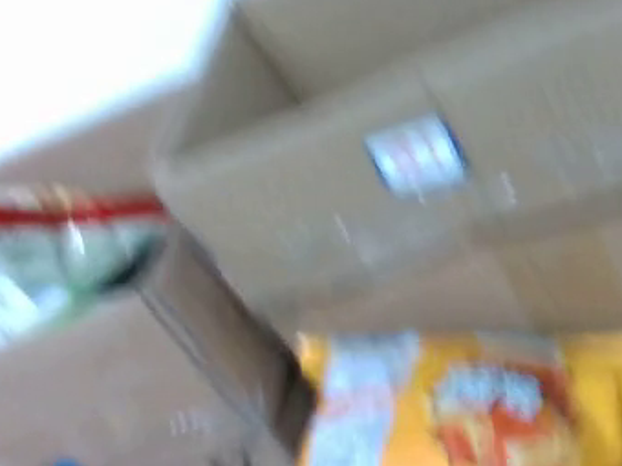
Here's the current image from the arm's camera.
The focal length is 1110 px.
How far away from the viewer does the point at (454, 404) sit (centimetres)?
49.2 cm.

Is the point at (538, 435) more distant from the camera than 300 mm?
Yep.

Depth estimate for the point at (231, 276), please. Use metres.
0.575 m.

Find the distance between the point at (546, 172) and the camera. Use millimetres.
490 mm.

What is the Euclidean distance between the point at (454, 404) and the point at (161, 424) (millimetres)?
184 mm.

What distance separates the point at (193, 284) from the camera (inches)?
22.9 in.

